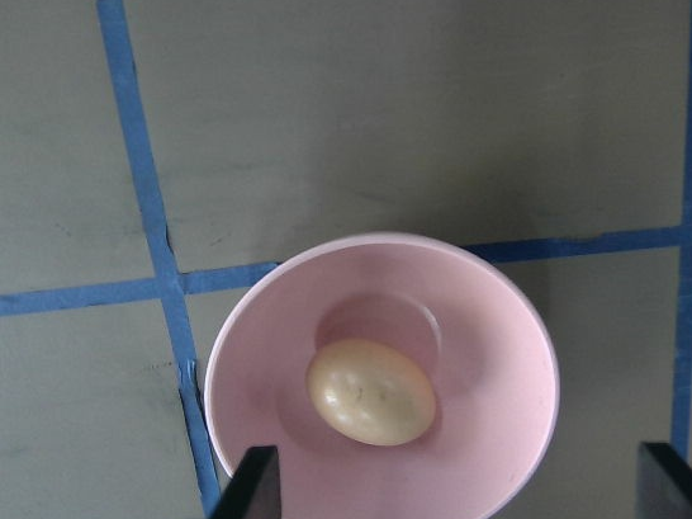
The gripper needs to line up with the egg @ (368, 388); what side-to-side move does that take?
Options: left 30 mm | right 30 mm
left 30 mm
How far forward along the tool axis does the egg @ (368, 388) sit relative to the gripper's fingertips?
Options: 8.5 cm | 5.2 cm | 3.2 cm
8.5 cm
